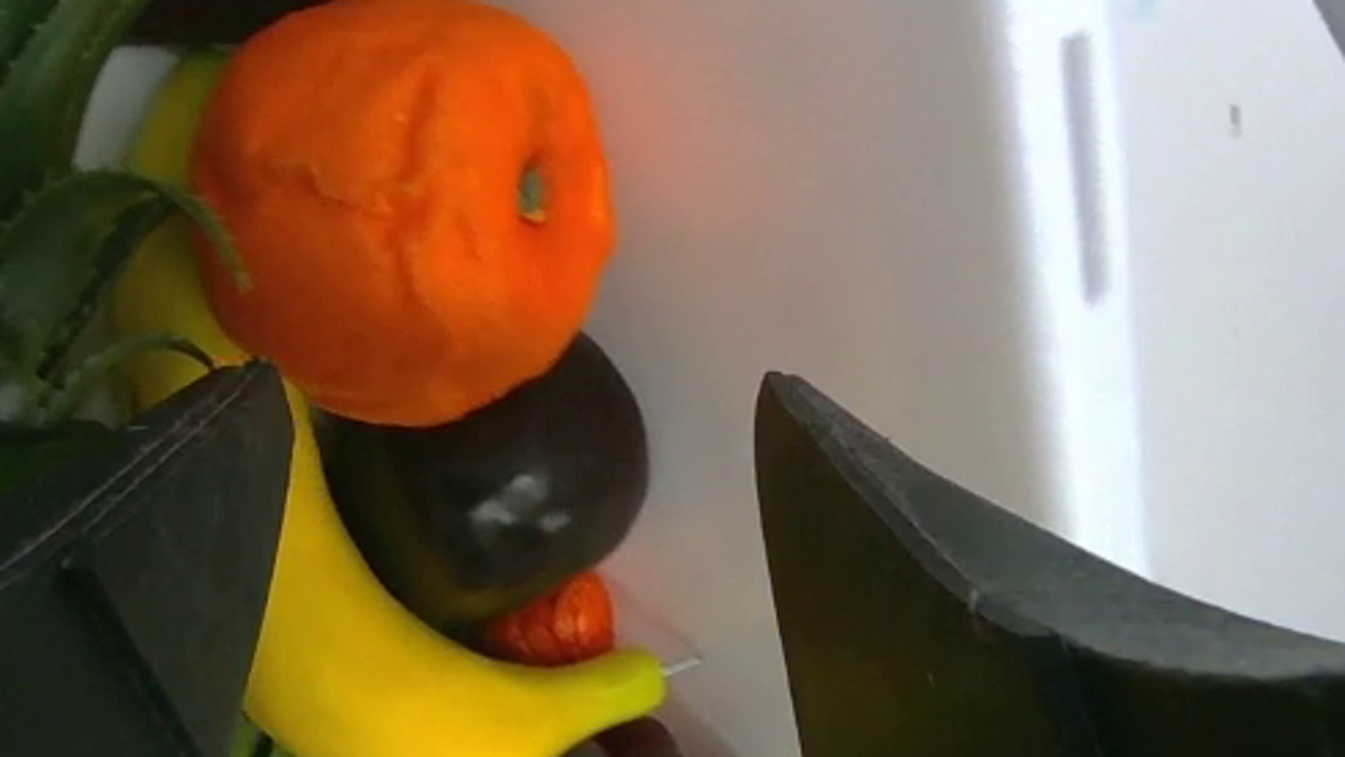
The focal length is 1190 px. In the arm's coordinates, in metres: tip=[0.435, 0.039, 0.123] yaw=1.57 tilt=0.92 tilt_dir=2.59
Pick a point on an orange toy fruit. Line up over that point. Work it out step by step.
Orange toy fruit: pixel (397, 148)
Going straight down, the gripper lands at: (403, 345)
Gap right in the picture ~ -0.001 m
Gap up in the picture ~ 0.029 m
Picture right, in the arm's axes = (cos(yaw), sin(yaw)) = (cos(1.57), sin(1.57)) = (0.001, 1.000)
Picture up, in the arm's axes = (-sin(yaw), cos(yaw)) = (-1.000, 0.001)
Move = gap right * picture right + gap up * picture up = -0.001 * (0.001, 1.000) + 0.029 * (-1.000, 0.001) = (-0.029, -0.001) m
Goal = tip + move = (0.435, 0.039) + (-0.029, -0.001) = (0.406, 0.038) m
Length of the move = sqrt((-0.029)**2 + (-0.001)**2) = 0.029 m
Lined up to begin with (within 0.02 m)? 0.029 >= 0.02, so no
